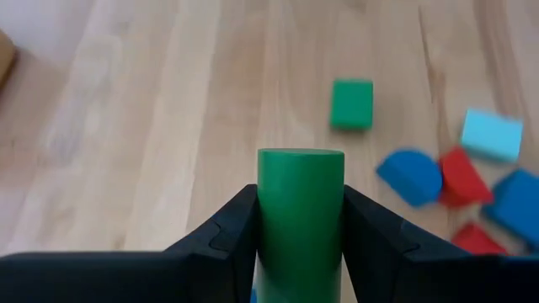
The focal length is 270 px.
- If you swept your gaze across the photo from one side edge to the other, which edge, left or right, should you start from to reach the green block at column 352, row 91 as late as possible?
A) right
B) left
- B
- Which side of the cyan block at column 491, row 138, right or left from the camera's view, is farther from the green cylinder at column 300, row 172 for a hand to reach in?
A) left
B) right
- B
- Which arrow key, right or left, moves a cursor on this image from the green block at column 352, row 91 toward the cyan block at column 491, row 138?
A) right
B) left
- A
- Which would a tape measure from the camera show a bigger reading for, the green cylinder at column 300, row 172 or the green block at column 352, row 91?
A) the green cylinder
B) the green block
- B
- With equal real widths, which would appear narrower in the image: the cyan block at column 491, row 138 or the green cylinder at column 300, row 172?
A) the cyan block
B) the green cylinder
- A
